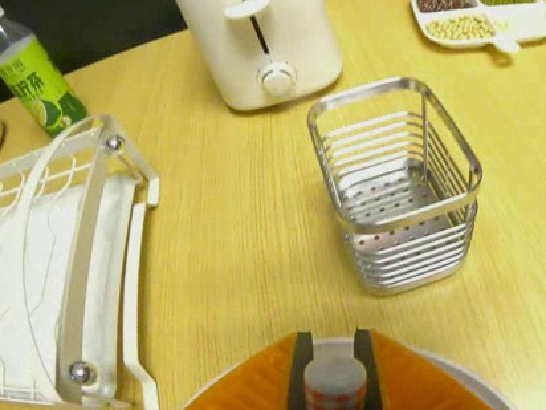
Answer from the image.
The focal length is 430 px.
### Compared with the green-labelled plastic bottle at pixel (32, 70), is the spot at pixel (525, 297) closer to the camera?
yes

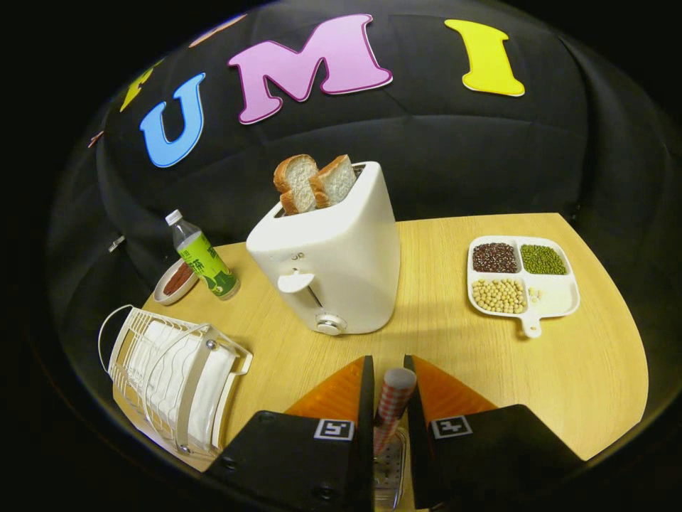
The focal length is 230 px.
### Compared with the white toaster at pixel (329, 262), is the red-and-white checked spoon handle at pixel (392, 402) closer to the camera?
yes

